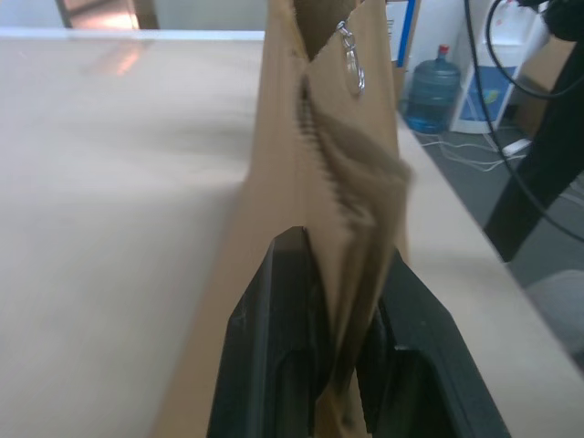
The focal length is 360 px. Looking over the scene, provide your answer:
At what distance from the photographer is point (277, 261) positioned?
7.1 centimetres

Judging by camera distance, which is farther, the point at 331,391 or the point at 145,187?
the point at 145,187

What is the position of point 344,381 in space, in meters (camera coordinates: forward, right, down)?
(0.066, 0.010, 0.030)

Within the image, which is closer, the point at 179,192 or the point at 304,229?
the point at 304,229

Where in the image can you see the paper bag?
(318, 163)

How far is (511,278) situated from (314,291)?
0.630 feet

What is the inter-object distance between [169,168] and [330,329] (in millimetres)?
261

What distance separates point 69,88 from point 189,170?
0.27 m

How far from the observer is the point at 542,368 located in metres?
0.17

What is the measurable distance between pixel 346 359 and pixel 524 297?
0.18m

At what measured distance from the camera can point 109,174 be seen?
0.29m

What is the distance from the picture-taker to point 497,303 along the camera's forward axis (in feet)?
0.65

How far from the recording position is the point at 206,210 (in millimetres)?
255

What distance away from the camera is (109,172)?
0.955 ft

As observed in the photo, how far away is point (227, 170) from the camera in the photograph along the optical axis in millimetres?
296

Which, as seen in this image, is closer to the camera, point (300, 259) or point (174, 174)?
point (300, 259)

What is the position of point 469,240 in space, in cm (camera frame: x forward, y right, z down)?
(23.5, 11.8, 1.4)

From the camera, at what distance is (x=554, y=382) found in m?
0.16
